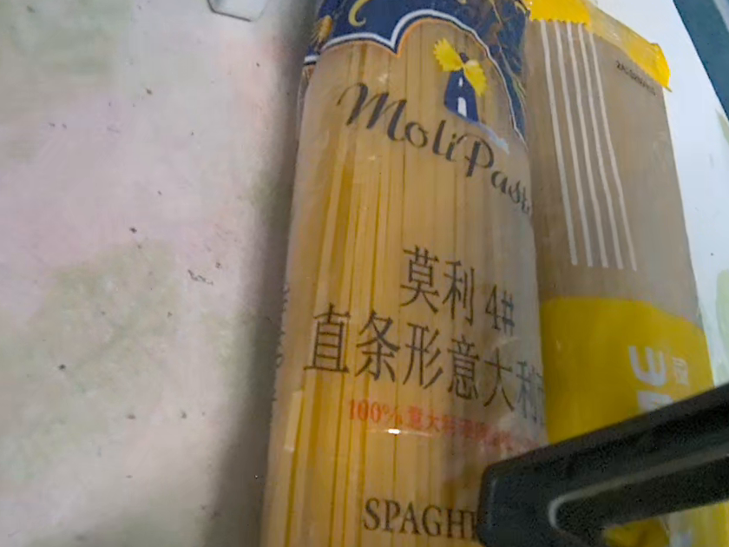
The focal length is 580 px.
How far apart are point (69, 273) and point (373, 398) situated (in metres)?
0.069

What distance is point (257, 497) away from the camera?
0.412 ft

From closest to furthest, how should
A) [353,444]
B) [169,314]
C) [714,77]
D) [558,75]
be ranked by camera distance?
[353,444], [169,314], [558,75], [714,77]

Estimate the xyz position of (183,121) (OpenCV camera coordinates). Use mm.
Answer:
(-45, -33, 158)

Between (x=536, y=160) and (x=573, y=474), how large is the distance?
144 mm

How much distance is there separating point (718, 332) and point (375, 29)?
229 mm

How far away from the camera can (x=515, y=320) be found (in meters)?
0.132

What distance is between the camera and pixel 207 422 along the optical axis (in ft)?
0.418

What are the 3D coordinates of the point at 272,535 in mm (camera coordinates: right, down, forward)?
(-17, 46, 102)

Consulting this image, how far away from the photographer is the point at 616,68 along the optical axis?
9.68 inches

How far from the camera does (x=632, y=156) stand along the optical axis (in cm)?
22.7

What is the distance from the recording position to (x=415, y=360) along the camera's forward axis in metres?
0.115

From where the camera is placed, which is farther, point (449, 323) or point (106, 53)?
point (106, 53)

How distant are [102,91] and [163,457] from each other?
3.21 inches

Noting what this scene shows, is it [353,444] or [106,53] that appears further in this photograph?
[106,53]

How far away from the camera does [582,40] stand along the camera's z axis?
0.239 metres

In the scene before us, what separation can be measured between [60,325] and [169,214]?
0.118 ft

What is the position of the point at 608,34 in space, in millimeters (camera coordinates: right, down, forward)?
(97, -84, 253)

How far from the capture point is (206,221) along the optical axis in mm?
149

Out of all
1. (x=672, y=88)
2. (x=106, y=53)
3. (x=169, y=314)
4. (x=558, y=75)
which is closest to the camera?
(x=169, y=314)

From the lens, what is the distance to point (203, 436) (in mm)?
125

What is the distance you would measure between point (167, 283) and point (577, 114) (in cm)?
15.8

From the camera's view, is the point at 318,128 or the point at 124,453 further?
the point at 318,128
